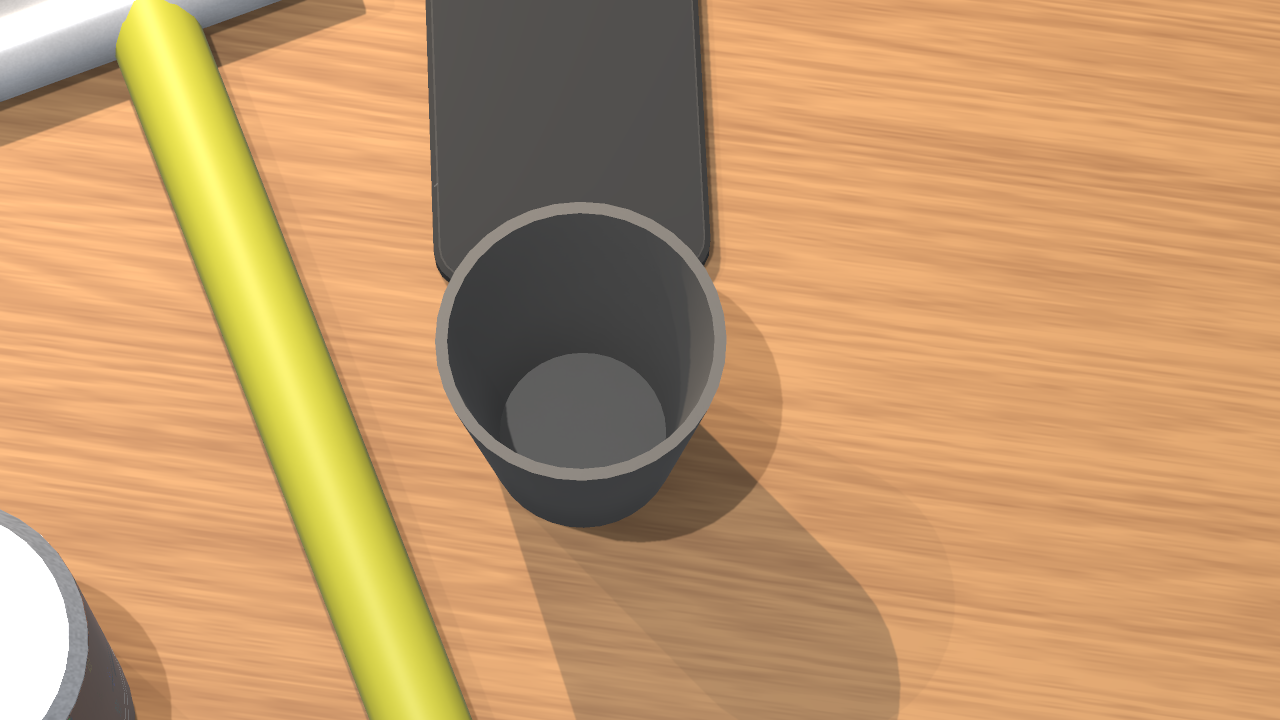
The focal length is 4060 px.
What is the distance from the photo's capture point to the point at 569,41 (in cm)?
112.0

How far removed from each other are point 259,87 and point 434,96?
0.050m

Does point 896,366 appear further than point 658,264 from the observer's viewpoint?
Yes

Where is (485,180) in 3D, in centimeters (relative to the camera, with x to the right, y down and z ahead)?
(-4.2, -4.9, 110.8)

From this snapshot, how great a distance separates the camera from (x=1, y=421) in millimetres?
1096

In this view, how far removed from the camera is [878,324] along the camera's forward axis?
3.627 ft

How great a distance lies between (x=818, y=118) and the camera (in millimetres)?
1123

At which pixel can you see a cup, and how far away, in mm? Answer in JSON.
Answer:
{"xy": [581, 357], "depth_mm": 1098}

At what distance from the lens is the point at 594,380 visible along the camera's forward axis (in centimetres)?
109.6

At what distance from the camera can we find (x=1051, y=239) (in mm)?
1113

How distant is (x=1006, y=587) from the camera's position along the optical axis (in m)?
1.085

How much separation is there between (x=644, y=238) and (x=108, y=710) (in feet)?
0.586

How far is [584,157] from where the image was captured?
111.0cm

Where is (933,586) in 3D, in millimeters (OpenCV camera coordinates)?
(78, 60, 1084)

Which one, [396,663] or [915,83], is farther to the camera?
[915,83]

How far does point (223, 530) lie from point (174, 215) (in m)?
0.090

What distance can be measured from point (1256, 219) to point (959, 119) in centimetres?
8.6

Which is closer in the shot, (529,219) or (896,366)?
(529,219)
